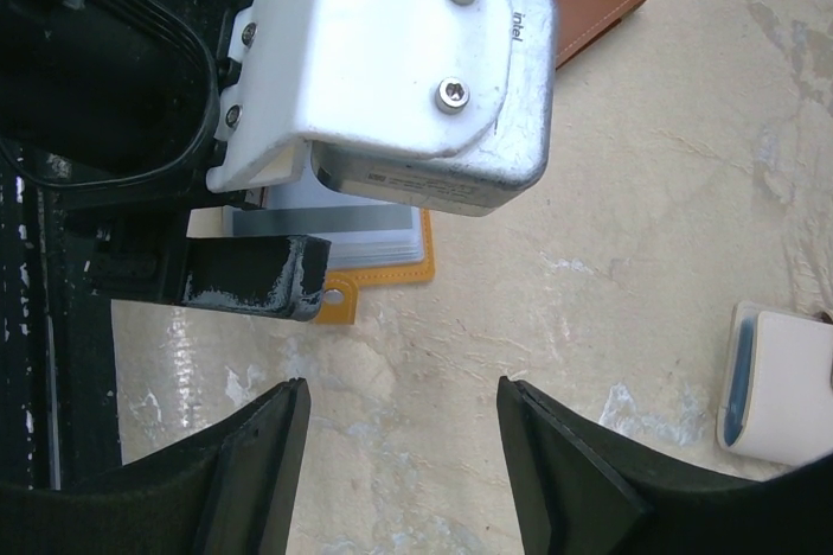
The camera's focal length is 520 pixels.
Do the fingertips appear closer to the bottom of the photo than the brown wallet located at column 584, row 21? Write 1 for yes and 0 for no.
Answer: 1
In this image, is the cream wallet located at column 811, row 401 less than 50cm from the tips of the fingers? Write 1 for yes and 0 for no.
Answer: 1
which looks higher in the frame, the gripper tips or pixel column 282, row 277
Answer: pixel column 282, row 277
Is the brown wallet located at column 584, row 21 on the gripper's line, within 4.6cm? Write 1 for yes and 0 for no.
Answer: 0
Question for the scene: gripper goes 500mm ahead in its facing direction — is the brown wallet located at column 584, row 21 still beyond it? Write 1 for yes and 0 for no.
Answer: 0
